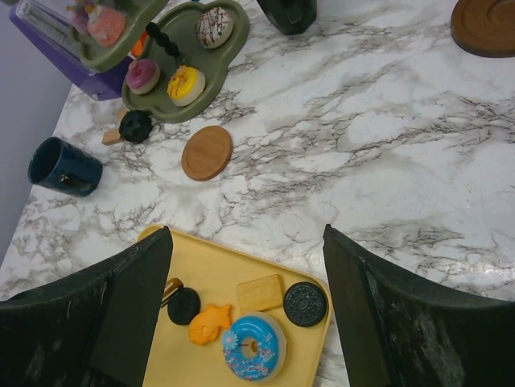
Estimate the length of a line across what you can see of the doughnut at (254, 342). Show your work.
True size: about 6.6 cm
Edge pixels: (223, 347), (286, 347)
Size in the image = 286 - 223 = 63 px
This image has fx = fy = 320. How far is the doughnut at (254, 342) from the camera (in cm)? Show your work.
Distance from the camera = focal length * true size / size in the image = 320 * 6.6 / 63 = 33.5 cm
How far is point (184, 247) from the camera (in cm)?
44.2
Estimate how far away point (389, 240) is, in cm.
32.7
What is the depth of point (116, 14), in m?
0.45
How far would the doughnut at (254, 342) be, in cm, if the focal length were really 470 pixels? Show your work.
Distance from the camera = focal length * true size / size in the image = 470 * 6.6 / 63 = 49.2 cm
